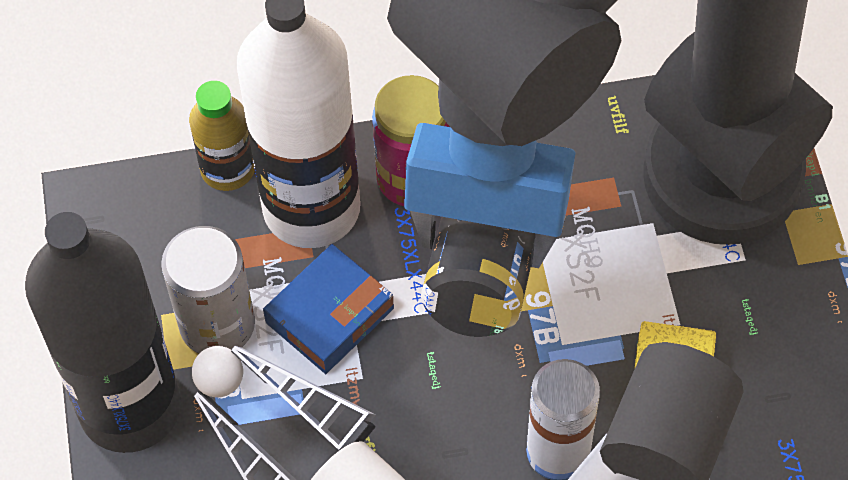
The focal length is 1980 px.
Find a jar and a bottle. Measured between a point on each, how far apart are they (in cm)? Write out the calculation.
Jar: at (477, 277), depth: about 145.3 cm
Bottle: at (300, 125), depth: about 156.8 cm
Offset across the image: about 18.1 cm
Depth offset = 156.8 - 145.3 = 11.5 cm
Distance = sqrt(offset across the image^2 + depth offset^2) = sqrt(18.1^2 + 11.5^2) = 21.4 cm
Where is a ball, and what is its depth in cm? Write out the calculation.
Pixel: (217, 371)
Edge pixels: (199, 354), (235, 389)
Size in the image = sqrt((235 - 199)^2 + (389 - 354)^2) = 50 px
True size: about 3.8 cm
Distance = focal length * true size / size in the image = 1980 * 3.8 / 50 = 150.5 cm
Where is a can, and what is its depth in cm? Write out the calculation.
Pixel: (208, 288)
Edge pixels: (170, 297), (247, 281)
Size in the image = sqrt((247 - 170)^2 + (297 - 281)^2) = 79 px
True size: about 6.4 cm
Distance = focal length * true size / size in the image = 1980 * 6.4 / 79 = 160.4 cm
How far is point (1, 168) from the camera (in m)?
2.735
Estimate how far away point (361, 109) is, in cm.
277.2
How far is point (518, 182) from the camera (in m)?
1.408
